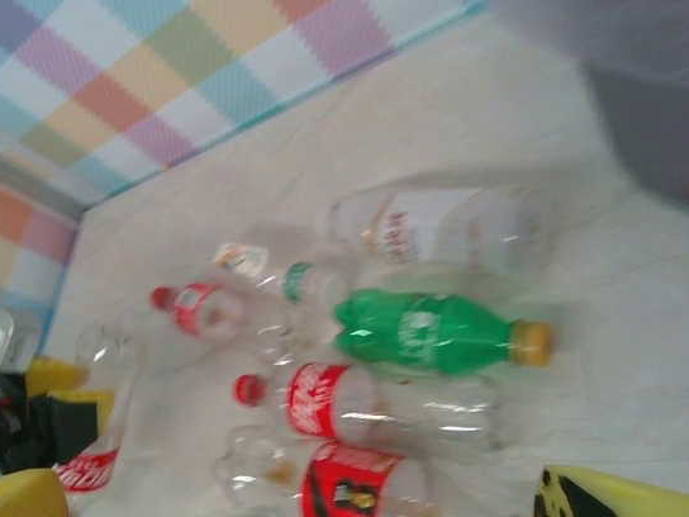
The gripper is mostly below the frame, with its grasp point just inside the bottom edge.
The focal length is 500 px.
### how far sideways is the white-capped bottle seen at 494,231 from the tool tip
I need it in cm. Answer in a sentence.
Centering the tool tip on the white-capped bottle seen at 494,231 calls for a sideways translation of 13.8 centimeters right.

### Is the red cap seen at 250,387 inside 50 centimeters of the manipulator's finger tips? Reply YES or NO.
YES

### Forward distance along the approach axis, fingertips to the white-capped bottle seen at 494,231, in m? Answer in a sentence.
Looking down the gripper's axis, the fingertips are behind the white-capped bottle seen at 494,231 by 0.262 meters.

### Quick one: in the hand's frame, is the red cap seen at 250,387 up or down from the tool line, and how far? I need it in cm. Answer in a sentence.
In the gripper's frame, the vertical correction needed to align with the red cap seen at 250,387 is 20.0 centimeters down.

